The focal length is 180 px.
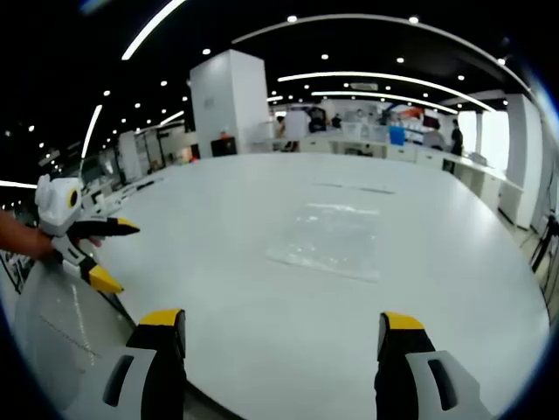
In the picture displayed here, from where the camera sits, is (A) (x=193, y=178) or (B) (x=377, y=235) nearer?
(B) (x=377, y=235)

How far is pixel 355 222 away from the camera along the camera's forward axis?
0.353m

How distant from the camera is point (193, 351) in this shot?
147 mm

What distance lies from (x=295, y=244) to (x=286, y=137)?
84.51 inches

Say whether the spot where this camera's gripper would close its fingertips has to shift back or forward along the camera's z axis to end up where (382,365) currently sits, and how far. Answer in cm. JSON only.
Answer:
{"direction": "back", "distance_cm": 7.0}

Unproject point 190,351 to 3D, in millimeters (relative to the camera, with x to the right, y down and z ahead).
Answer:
(-97, 139, 147)

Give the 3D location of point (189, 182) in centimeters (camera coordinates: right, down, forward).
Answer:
(-42.6, -18.8, 77.2)

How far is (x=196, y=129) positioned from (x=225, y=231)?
8.882 ft

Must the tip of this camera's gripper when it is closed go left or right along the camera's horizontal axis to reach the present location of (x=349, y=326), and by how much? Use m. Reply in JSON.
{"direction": "right", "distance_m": 0.063}

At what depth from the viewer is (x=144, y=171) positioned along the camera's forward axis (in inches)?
125.52

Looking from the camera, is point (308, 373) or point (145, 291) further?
point (145, 291)

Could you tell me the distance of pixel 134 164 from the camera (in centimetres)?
286.9

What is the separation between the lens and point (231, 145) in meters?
2.188

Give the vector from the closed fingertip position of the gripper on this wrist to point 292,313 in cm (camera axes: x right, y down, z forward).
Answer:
(0.2, 4.8, 6.4)

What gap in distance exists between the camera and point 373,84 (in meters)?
3.451

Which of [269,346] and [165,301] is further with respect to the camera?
[165,301]

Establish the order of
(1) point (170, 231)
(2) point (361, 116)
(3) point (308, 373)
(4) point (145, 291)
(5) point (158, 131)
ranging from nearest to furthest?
(3) point (308, 373) → (4) point (145, 291) → (1) point (170, 231) → (5) point (158, 131) → (2) point (361, 116)

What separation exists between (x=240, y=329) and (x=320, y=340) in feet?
0.283

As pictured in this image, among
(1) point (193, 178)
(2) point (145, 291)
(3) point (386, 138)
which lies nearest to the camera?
(2) point (145, 291)

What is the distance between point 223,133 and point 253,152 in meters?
0.513

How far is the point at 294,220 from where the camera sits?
0.381 metres

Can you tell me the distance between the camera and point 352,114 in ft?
13.684

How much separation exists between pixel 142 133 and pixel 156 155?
2.242 ft

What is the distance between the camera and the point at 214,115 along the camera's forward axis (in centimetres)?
211.4

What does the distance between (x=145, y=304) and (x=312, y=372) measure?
0.237 m

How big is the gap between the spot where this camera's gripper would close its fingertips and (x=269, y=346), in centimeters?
7.9

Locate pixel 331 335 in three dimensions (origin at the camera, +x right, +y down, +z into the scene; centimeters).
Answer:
(5.3, 11.7, 16.2)
